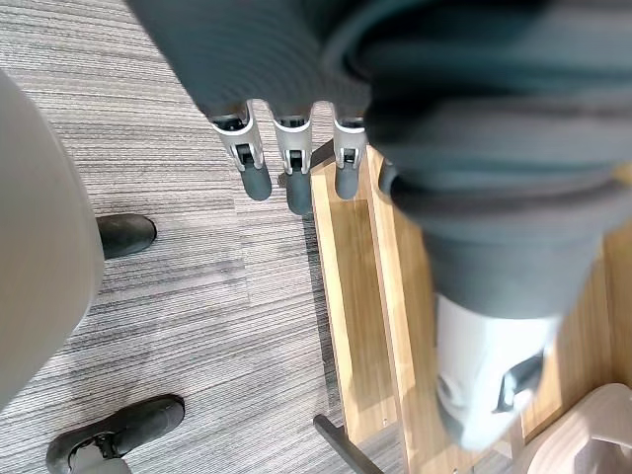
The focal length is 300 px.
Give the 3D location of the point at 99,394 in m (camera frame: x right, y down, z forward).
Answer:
(-0.351, 0.231, 0.453)

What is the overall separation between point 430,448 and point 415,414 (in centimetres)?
5.7

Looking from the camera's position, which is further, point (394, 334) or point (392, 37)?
point (394, 334)

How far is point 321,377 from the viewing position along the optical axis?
2.090 feet

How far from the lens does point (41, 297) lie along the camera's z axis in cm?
16.2

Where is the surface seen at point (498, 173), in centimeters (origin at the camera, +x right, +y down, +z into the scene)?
(2.5, -1.1, 4.4)

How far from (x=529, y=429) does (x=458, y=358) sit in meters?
0.298

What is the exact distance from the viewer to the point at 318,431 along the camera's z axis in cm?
61.8

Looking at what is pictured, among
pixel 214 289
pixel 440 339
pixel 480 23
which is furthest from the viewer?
pixel 214 289

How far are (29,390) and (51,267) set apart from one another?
0.411 meters

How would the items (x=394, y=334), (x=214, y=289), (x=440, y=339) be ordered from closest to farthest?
(x=440, y=339), (x=394, y=334), (x=214, y=289)

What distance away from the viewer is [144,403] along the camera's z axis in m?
0.479

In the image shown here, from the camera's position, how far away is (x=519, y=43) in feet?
0.112

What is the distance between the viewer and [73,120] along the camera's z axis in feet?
1.456

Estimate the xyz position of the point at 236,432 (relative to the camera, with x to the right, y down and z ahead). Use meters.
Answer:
(-0.167, 0.349, 0.550)

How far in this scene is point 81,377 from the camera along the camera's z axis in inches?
17.44

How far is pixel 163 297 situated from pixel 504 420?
21.06 inches

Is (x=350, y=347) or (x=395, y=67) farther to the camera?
(x=350, y=347)

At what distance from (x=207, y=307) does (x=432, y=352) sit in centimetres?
37.8

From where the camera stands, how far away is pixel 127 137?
0.476 meters

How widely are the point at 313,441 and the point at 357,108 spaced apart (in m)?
0.711

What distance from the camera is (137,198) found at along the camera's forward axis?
18.91 inches
